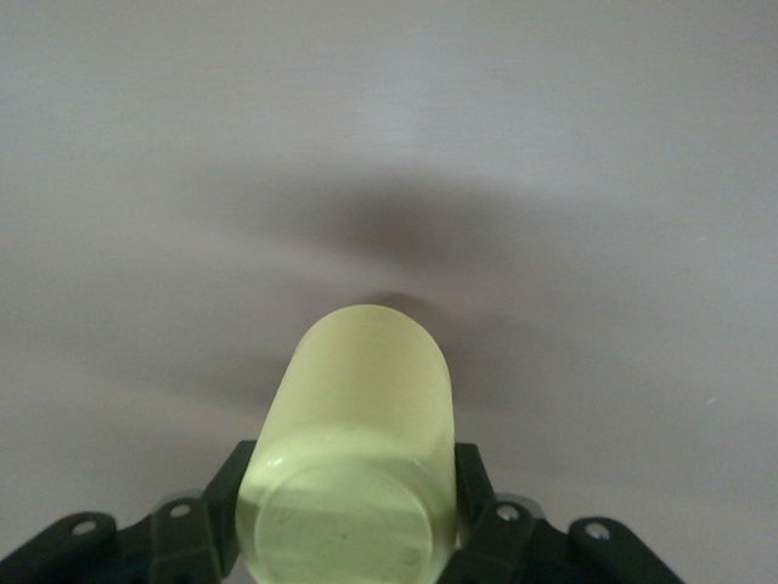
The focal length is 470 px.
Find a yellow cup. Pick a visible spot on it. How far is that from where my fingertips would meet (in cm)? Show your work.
Where the fingertips would meet: pixel (361, 465), depth ≈ 16.4 cm
Yellow cup: pixel (347, 498), depth ≈ 11.1 cm
Ahead = object depth − fingertip depth = 11.1 − 16.4 = -5.3 cm
Right of the fingertips ≈ 0.0 cm
Down from the fingertips ≈ -1.1 cm
Distance = √(ahead² + right² + down²) = √((-5.3)² + 0.0² + (-1.1)²) = 5.4 cm
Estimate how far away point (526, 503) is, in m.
0.121
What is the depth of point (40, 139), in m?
0.233
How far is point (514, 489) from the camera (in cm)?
26.0
